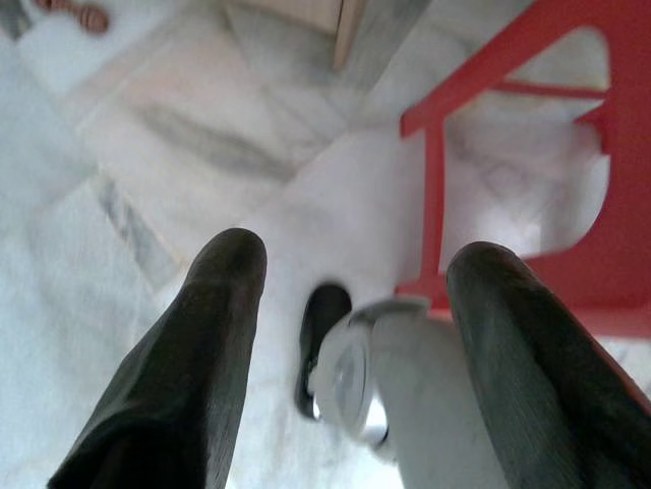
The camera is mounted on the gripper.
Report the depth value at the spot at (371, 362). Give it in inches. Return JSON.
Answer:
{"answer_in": 9.8}
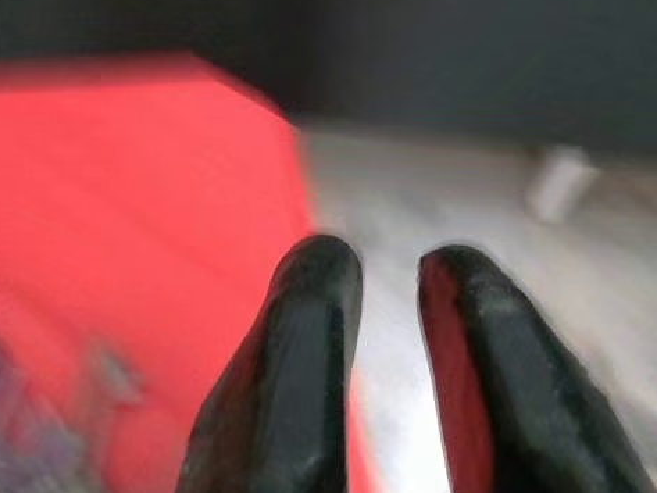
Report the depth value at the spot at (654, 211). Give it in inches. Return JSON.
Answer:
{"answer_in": 31.9}
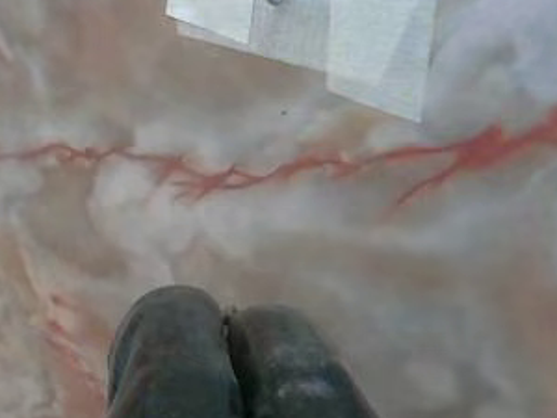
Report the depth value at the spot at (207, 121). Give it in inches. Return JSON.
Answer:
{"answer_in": 11.3}
